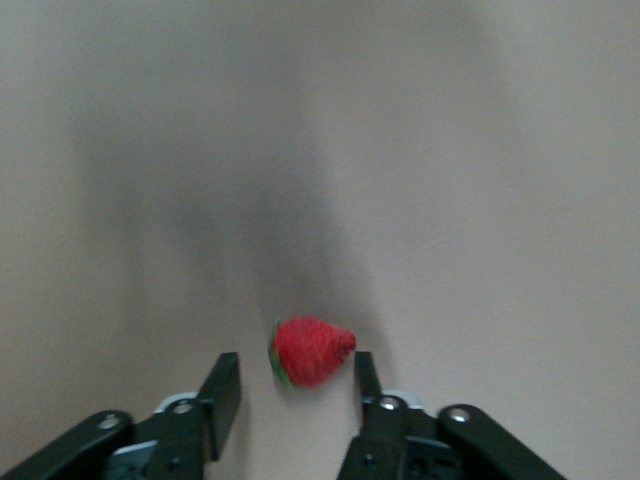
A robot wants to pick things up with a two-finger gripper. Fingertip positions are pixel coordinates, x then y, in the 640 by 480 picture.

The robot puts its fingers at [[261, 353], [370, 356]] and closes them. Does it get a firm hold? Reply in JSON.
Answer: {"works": false, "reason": "slips"}

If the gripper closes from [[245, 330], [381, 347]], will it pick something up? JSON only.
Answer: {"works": false, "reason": "blocked"}

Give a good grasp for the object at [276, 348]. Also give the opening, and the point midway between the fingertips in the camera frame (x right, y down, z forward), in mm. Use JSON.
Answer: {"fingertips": [[294, 417], [333, 297]], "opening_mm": 56, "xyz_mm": [-4, 52, 178]}

